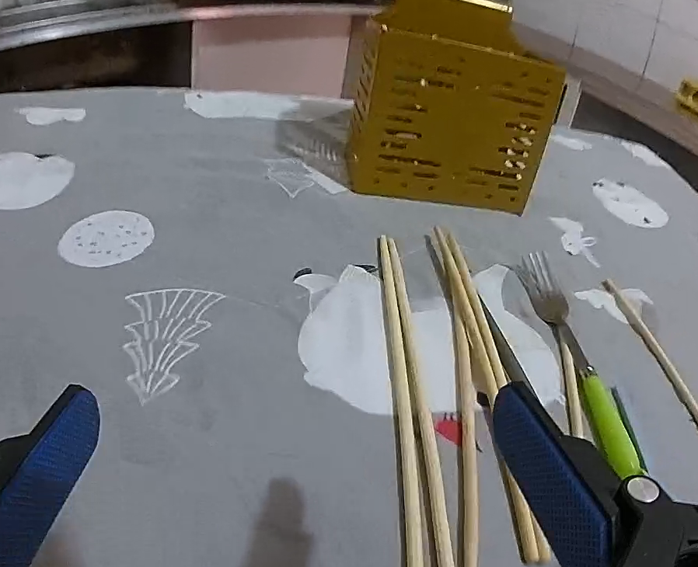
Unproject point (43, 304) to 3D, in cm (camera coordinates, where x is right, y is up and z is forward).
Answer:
(-16.5, -1.3, 22.4)

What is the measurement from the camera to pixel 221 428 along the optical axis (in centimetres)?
19.8

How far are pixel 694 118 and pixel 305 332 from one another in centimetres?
146.4

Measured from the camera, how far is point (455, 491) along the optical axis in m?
0.194

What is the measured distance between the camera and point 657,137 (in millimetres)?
1138

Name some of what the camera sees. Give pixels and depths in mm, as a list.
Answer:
- bunched chopsticks [420,404]: 225 mm

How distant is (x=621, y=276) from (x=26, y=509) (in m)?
0.406

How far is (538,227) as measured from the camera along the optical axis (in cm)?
38.4

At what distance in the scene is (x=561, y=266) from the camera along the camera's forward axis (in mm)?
346

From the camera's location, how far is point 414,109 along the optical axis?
13.22 inches

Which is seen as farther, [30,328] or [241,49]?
[241,49]

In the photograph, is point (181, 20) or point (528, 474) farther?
point (181, 20)

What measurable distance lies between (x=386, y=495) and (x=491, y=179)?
275 mm

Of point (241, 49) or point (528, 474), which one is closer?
point (528, 474)

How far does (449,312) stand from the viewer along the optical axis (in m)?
0.284

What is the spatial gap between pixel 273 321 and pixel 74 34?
0.879m

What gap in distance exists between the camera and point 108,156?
349mm

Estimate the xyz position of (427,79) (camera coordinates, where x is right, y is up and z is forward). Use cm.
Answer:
(5.9, 14.5, 32.2)
